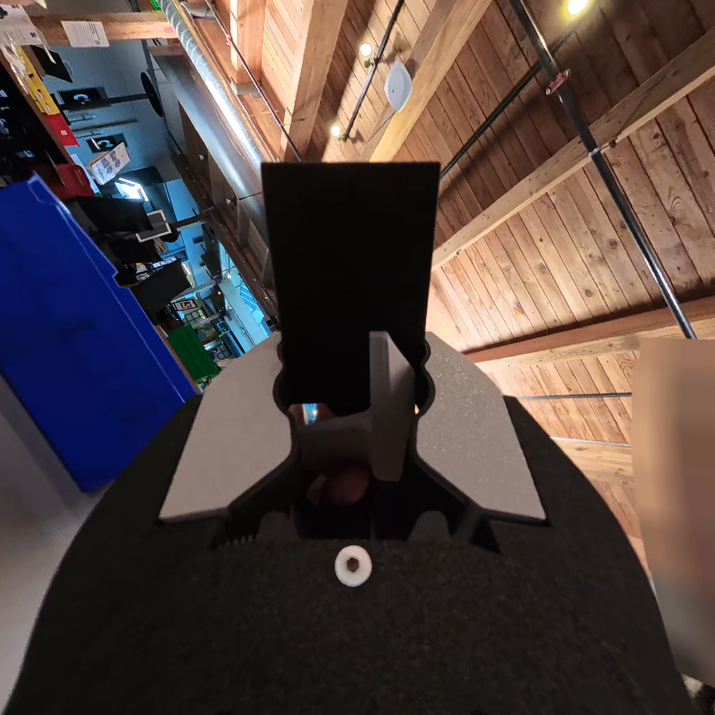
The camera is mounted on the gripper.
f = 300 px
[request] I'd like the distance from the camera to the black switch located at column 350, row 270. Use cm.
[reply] 10.2 centimetres
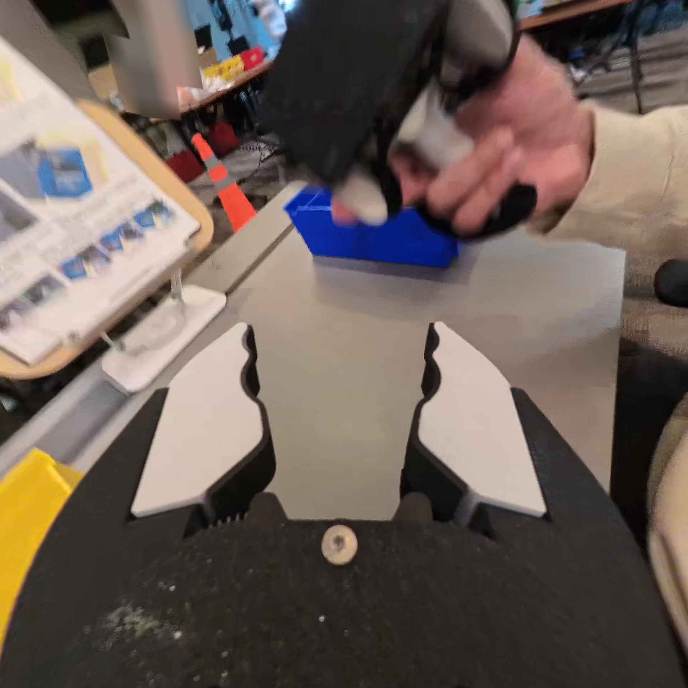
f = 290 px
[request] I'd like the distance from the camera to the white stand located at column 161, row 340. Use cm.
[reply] 52.0 centimetres
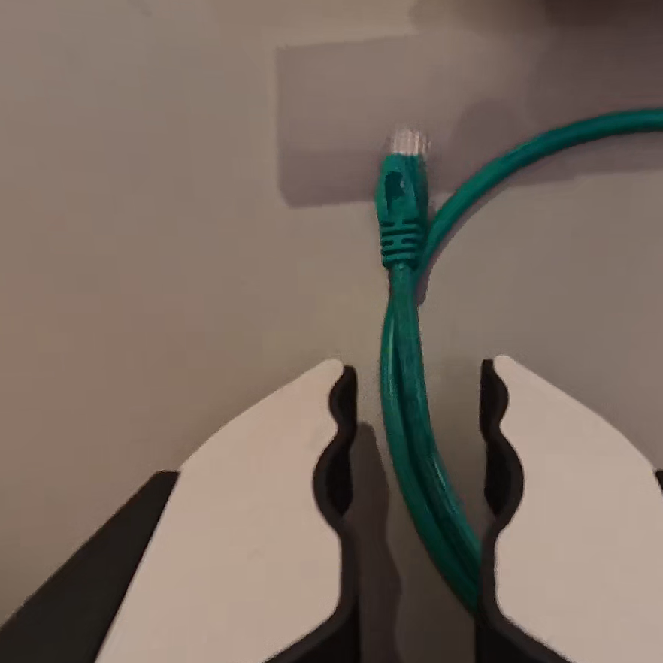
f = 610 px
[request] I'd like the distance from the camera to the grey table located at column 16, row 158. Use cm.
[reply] 21.6 centimetres
